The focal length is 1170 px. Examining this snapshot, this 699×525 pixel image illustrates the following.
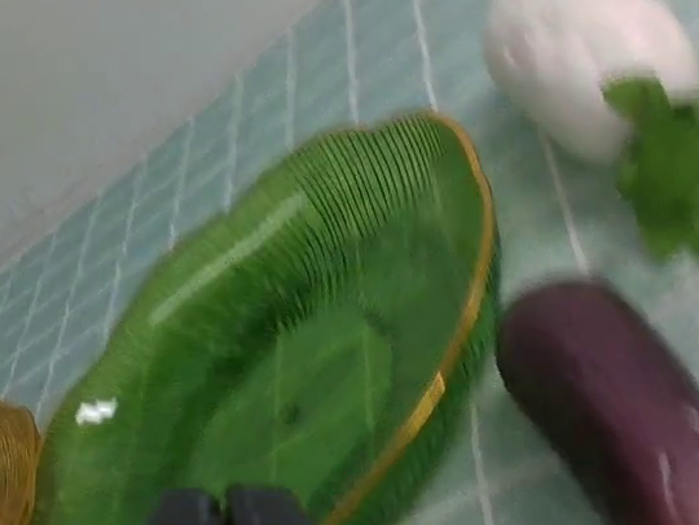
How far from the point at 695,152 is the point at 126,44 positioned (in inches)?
19.88

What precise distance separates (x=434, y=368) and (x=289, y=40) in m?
0.409

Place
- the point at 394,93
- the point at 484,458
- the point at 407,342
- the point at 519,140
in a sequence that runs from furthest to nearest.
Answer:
the point at 394,93
the point at 519,140
the point at 407,342
the point at 484,458

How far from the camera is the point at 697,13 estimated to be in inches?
19.66

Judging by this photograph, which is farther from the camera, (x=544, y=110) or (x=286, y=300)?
(x=286, y=300)

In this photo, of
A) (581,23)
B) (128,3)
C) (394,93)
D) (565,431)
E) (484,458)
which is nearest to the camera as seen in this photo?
(565,431)

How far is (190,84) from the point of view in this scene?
2.714ft

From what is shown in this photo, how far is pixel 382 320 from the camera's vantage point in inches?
20.04

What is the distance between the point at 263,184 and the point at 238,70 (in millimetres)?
267

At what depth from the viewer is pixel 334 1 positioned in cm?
80.1

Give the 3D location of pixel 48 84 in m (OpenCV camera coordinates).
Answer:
(-0.214, -0.127, 0.821)

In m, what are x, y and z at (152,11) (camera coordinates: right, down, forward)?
(-0.134, -0.172, 0.794)

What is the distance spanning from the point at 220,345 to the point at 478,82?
0.181 m

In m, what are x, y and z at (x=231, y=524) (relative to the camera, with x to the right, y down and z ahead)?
(-0.011, 0.024, 0.105)

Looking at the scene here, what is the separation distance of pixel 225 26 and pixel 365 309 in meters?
0.348

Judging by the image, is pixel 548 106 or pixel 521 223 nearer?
pixel 548 106

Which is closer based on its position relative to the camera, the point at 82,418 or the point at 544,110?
the point at 544,110

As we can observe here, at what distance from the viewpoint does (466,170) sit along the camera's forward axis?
47.7cm

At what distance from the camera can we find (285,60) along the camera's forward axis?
31.96 inches

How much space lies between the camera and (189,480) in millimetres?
528

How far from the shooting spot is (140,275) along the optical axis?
73.9cm

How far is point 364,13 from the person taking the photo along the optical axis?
765mm

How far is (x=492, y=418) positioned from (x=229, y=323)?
0.182m
